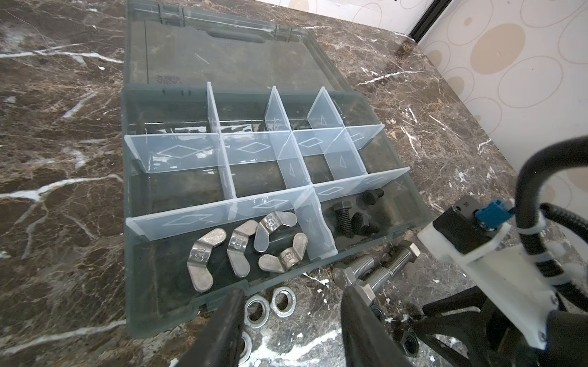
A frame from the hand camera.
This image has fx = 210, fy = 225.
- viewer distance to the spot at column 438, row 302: 22 cm.
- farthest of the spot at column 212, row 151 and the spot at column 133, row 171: The spot at column 212, row 151.
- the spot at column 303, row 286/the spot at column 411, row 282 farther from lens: The spot at column 411, row 282.
